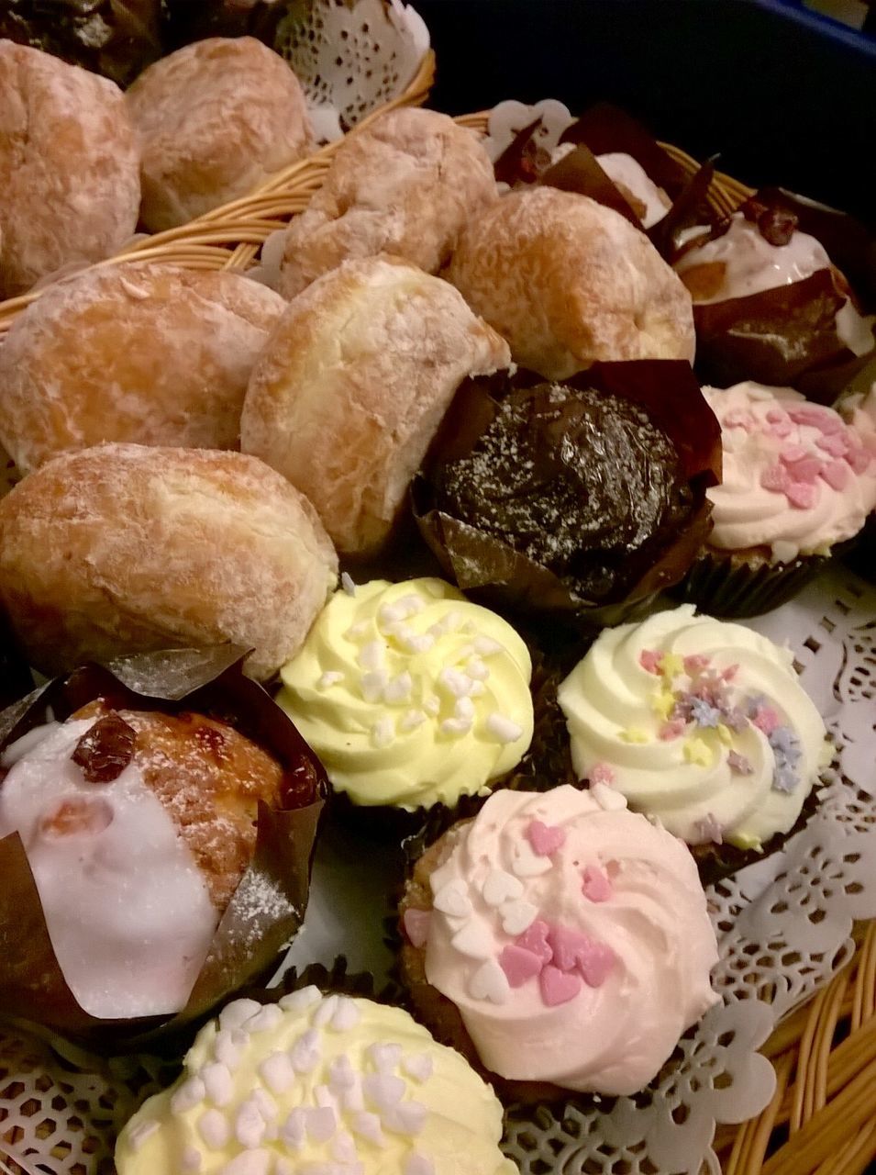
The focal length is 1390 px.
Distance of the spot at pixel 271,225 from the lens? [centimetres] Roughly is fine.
Roughly 47 cm.
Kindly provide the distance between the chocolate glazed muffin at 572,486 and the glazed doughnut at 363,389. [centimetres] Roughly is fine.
Looks like 6 cm.
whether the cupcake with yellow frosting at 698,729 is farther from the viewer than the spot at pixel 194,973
yes
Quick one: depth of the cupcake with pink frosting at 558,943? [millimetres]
Roughly 311 mm from the viewpoint.
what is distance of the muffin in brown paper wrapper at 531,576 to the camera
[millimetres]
It's 364 mm away.
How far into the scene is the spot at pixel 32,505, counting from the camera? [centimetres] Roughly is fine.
Depth: 34 cm.
